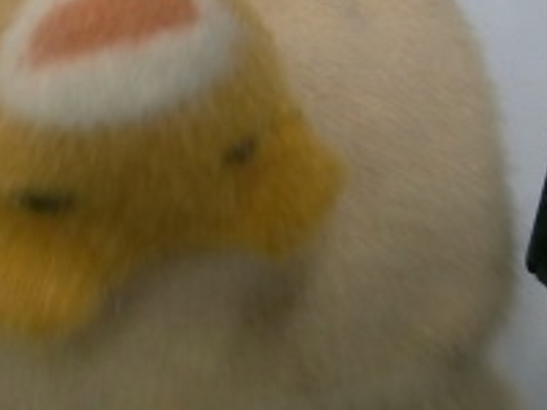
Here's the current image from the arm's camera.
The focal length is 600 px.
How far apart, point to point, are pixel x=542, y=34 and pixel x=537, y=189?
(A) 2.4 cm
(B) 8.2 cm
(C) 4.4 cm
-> C
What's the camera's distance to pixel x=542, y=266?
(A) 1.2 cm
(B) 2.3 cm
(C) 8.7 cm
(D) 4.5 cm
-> C
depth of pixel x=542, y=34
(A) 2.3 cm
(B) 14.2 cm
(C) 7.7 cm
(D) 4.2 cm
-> B
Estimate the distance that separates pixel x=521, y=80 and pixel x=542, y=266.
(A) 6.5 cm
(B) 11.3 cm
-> A
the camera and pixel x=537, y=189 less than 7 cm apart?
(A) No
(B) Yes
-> A
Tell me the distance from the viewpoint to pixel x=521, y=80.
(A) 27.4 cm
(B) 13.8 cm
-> B
